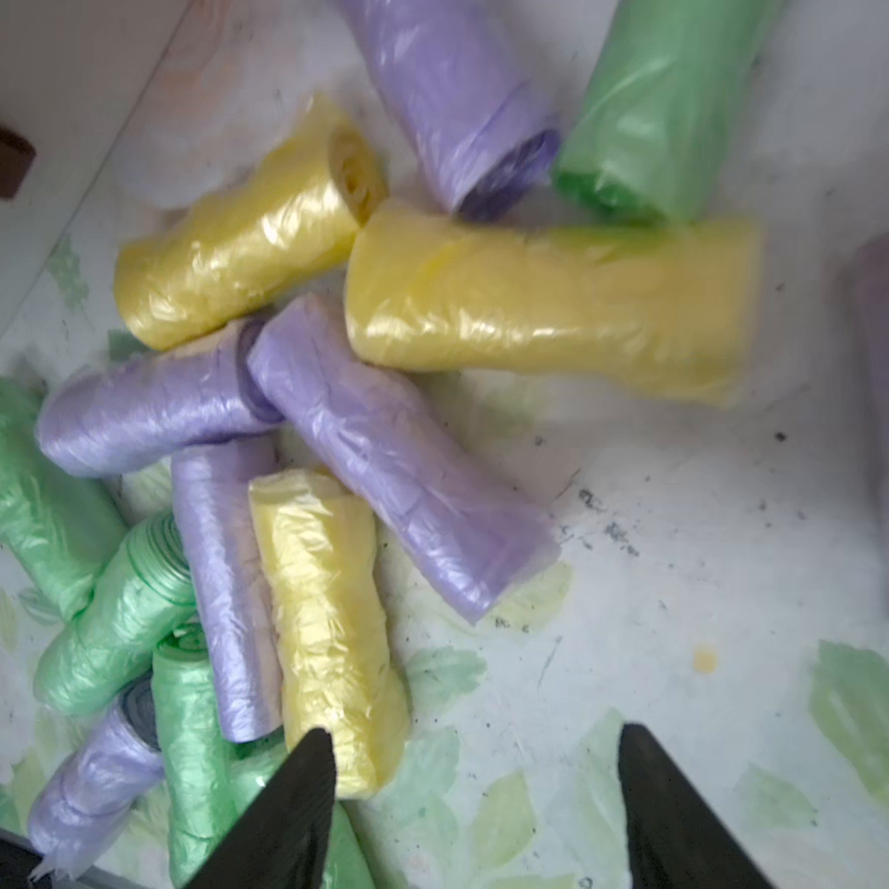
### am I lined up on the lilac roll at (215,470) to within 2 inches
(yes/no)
no

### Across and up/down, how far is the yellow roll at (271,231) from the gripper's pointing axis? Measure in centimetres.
left: 6.2, then up: 7.8

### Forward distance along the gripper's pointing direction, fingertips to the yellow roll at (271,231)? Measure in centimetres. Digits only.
9.9

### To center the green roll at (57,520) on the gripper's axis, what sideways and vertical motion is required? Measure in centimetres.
left: 17.5, then down: 2.6

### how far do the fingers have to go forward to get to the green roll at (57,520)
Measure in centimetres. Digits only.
11.2

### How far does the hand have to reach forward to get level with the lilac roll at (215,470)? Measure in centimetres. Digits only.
8.9

